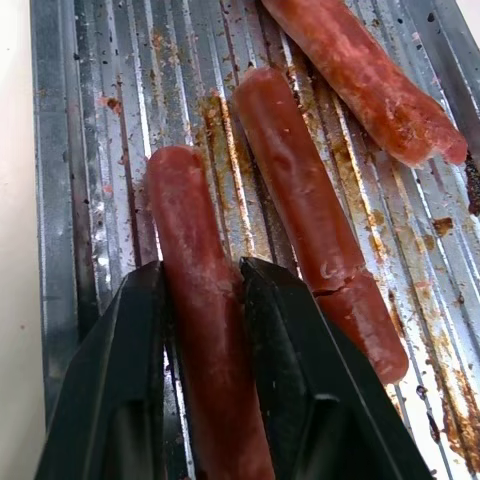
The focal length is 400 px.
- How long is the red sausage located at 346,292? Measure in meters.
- I'd guess 0.090 m.
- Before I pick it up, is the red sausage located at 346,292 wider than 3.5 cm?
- No.
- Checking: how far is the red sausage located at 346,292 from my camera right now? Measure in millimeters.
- 96 mm from the camera.
